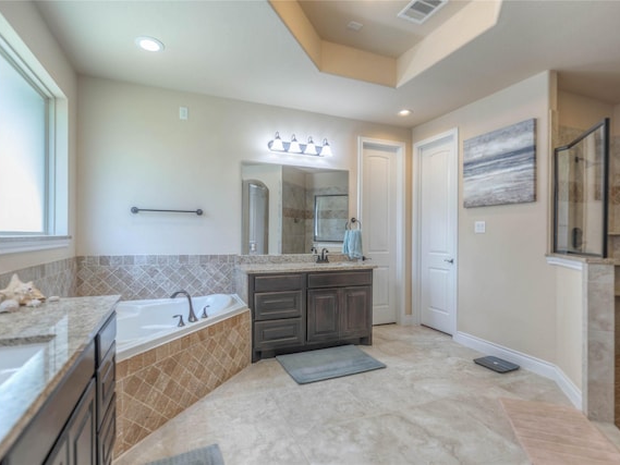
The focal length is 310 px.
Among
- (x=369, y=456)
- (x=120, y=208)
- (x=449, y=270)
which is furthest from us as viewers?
(x=449, y=270)

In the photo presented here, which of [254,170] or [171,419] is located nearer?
[171,419]

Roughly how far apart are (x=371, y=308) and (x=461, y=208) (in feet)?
4.77

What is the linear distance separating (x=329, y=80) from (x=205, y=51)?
104 centimetres

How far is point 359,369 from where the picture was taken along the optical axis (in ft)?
8.82

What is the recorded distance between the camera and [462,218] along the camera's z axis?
343cm

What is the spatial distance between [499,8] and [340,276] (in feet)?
7.62

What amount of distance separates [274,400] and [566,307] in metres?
2.28

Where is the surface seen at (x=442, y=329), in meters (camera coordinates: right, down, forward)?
(1.55, 1.13, 3.72)

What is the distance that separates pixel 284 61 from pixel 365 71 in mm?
776

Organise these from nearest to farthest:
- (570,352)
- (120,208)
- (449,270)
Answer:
(570,352)
(120,208)
(449,270)

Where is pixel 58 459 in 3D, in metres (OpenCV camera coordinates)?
(-0.65, 0.58, 0.79)

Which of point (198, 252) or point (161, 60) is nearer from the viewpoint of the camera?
point (161, 60)

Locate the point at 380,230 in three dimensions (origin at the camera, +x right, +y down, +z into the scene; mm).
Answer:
(888, -27, 3990)

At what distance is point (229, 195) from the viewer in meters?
3.18

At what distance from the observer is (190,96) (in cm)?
301

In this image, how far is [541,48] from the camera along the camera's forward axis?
7.60 ft

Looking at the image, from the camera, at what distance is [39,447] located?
0.70 m

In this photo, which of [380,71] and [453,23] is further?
[380,71]

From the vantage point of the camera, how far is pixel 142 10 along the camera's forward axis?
1.87 metres

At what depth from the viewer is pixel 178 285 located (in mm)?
2944

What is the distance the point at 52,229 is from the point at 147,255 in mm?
734

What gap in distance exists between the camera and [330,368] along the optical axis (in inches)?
106
